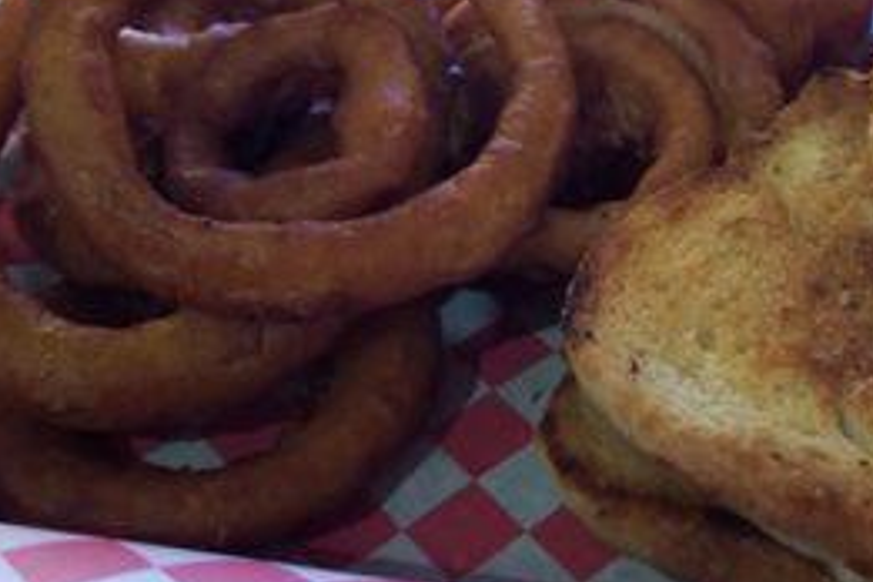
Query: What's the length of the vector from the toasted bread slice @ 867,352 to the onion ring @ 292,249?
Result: About 8.5 cm.
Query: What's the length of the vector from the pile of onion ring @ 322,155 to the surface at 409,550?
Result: About 6.7 cm.
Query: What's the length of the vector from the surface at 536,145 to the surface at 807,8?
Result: About 7.1 cm.
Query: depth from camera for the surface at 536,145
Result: The camera is 37.7 cm from the surface at 536,145.
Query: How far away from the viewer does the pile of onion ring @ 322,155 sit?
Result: Around 39.4 cm.
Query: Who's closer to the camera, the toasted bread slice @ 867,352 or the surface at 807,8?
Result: The toasted bread slice @ 867,352 is nearer the lens.
